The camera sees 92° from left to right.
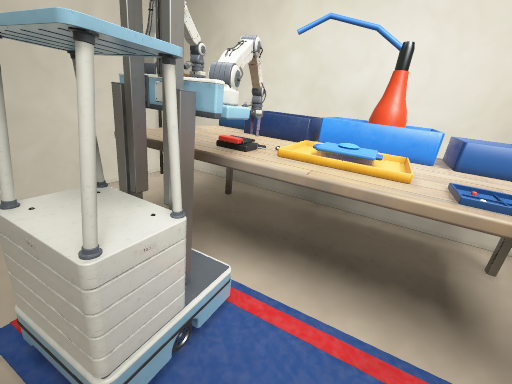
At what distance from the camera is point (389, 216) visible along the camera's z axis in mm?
2506

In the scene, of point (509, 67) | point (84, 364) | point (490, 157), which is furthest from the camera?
point (509, 67)

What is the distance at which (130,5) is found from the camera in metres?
0.851

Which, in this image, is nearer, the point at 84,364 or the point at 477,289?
the point at 84,364

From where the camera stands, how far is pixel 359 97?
7.721 feet

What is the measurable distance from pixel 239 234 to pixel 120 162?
1.166 meters

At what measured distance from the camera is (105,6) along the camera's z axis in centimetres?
228.0

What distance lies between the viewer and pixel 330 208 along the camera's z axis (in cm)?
273.8

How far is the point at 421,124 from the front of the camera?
2183 millimetres

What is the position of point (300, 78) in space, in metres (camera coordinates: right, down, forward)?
(0.459, -1.171, 2.560)

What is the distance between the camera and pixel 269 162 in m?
1.159

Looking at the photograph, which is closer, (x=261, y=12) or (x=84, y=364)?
(x=84, y=364)

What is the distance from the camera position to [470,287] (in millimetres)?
1681

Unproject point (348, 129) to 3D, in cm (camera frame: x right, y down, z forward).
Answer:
(61.5, -41.6, 165.1)

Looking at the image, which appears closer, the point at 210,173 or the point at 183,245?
the point at 183,245

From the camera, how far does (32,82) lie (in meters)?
1.965

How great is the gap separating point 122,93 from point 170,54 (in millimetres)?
401

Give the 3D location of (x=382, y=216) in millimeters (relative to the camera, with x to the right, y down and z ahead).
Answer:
(1293, 250, 2537)

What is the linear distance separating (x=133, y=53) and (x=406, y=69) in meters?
1.776

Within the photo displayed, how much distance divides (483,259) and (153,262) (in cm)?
256.1

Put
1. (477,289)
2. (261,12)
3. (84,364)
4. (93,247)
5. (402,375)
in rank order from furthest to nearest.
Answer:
(261,12), (477,289), (402,375), (84,364), (93,247)

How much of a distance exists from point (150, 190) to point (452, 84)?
9.671 feet

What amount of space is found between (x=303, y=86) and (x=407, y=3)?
102.2 cm
